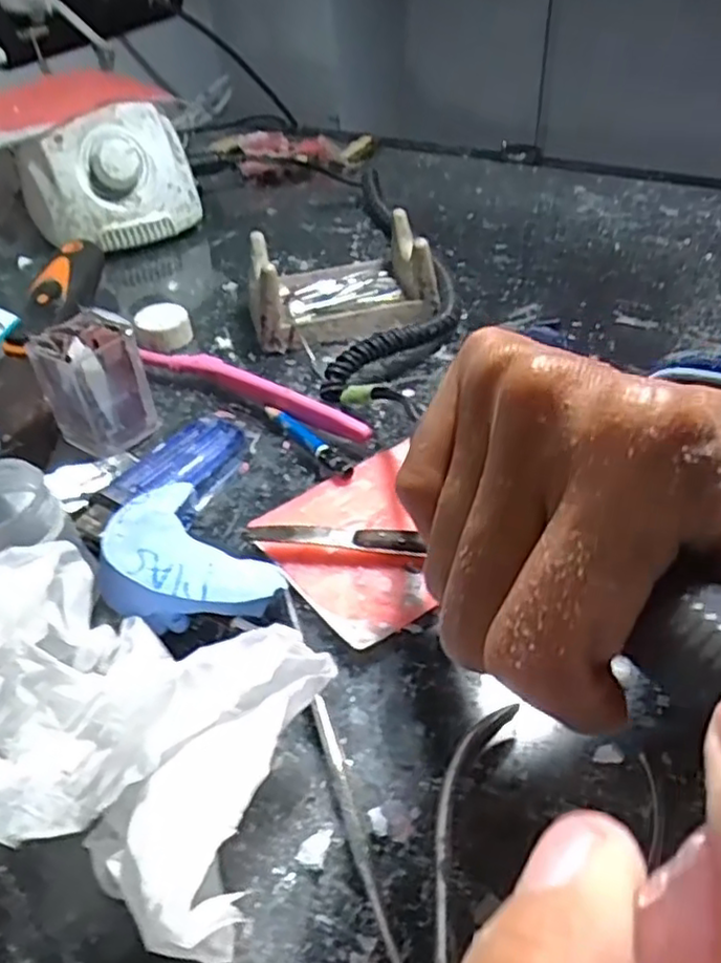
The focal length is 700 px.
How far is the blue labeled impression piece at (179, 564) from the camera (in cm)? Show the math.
Edge pixels: (136, 497), (259, 617)
Actual size ≈ 6.0 cm
Apparent size = sqrt((259 - 136)^2 + (617 - 497)^2) = 172 px
Depth = focal length * actual size / apparent size = 700 * 6.0 / 172 = 24.4 cm
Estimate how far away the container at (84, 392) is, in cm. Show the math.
Edge pixels: (72, 317), (127, 451)
Actual size ≈ 6.3 cm
Apparent size = sqrt((127 - 72)^2 + (451 - 317)^2) = 145 px
Depth = focal length * actual size / apparent size = 700 * 6.3 / 145 = 30.4 cm
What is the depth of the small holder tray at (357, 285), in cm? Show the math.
Edge pixels: (248, 294), (434, 266)
Actual size ≈ 10.4 cm
Apparent size = sqrt((434 - 248)^2 + (294 - 266)^2) = 188 px
Depth = focal length * actual size / apparent size = 700 * 10.4 / 188 = 38.7 cm
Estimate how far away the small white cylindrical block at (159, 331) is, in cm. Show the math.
Edge pixels: (134, 327), (192, 327)
Actual size ≈ 3.1 cm
Apparent size = 192 - 134 = 58 px
Depth = focal length * actual size / apparent size = 700 * 3.1 / 58 = 37.4 cm
